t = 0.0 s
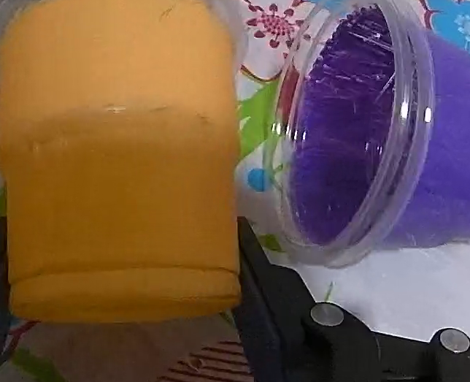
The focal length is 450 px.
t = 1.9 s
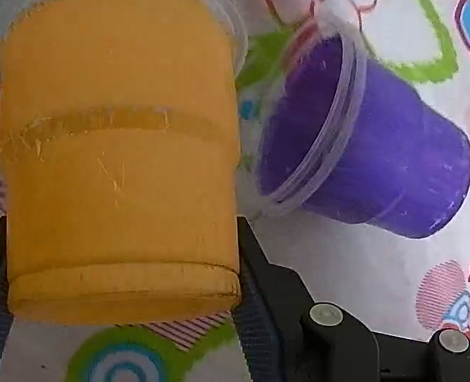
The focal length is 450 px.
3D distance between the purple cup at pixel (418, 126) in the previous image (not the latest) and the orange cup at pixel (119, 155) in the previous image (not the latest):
6.1 centimetres
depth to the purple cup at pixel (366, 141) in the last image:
13.8 centimetres
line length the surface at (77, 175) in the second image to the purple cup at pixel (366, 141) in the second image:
9.2 centimetres
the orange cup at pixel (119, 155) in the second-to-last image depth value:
8.4 centimetres
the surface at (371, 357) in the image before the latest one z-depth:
7.7 centimetres
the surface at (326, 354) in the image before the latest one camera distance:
7.9 centimetres
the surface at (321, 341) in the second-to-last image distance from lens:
8.2 centimetres
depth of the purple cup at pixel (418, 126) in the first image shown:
8.7 centimetres
